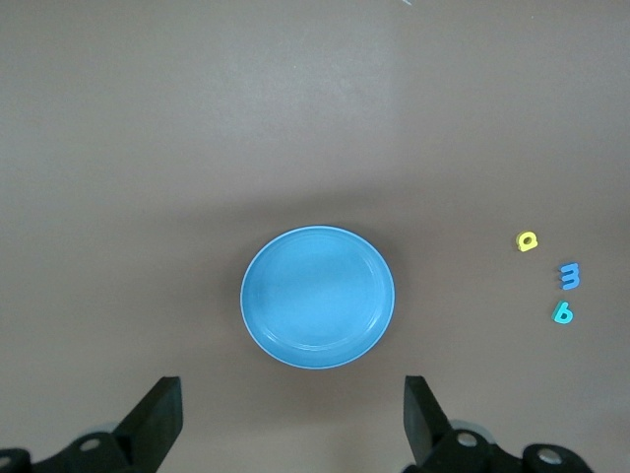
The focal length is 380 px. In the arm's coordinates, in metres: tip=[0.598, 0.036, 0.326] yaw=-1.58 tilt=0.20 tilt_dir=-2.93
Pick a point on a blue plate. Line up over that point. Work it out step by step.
Blue plate: pixel (318, 288)
Spot straight below the gripper: (297, 215)
Offset right in the image ≈ 0.025 m
Offset up in the image ≈ -0.098 m
Image right, in the arm's axes = (cos(yaw), sin(yaw)) = (cos(-1.58), sin(-1.58)) = (-0.009, -1.000)
Image up, in the arm's axes = (-sin(yaw), cos(yaw)) = (1.000, -0.009)
Move = offset right × image right + offset up × image up = 0.025 × (-0.009, -1.000) + (-0.098) × (1.000, -0.009) = (-0.098, -0.024) m
New position = tip + move = (0.598, 0.036) + (-0.098, -0.024) = (0.500, 0.012) m
Distance to move = √((-0.098)² + (-0.024)²) = 0.101 m
Lined up before the move (within 0.02 m)? 0.101 ≥ 0.02, so no
